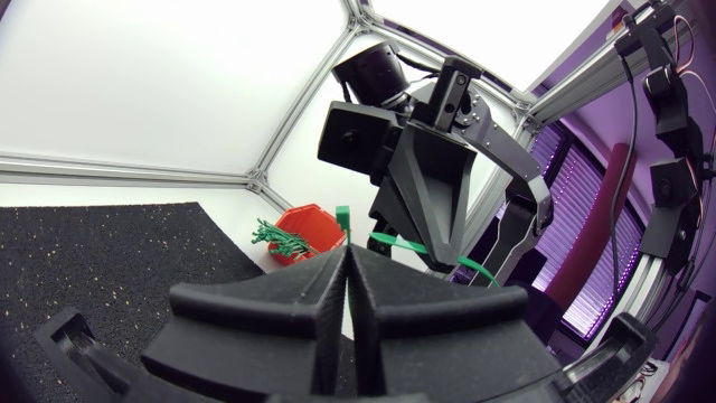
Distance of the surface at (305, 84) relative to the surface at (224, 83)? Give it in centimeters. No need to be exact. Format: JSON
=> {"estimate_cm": 36}
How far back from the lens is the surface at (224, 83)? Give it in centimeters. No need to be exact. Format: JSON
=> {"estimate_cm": 57}
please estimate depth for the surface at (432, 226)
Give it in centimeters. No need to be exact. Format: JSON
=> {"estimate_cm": 10}
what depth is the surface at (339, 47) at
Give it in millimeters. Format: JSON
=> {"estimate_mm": 854}
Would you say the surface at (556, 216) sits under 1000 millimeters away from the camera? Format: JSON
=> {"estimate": false}
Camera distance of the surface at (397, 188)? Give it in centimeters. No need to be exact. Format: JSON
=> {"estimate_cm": 15}
